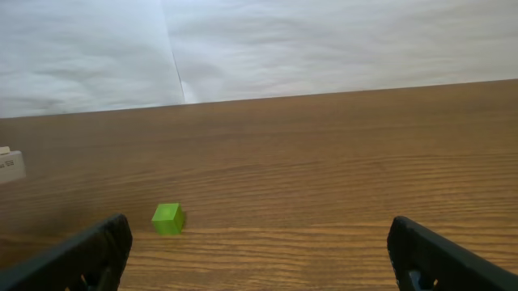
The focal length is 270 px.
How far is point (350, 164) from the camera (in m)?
0.39
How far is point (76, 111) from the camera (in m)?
0.69
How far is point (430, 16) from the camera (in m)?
0.53
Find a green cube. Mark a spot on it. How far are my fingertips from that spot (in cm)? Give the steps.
Where the fingertips would meet: at (260, 226), depth ≈ 9.8 cm
Green cube: at (168, 218), depth ≈ 30.4 cm
Forward = object depth − fingertip depth = 30.4 − 9.8 = 20.6 cm
Right of the fingertips ≈ -10.5 cm
Down from the fingertips ≈ 5.2 cm
Distance = √(forward² + right² + down²) = √(20.6² + (-10.5)² + 5.2²) = 23.7 cm
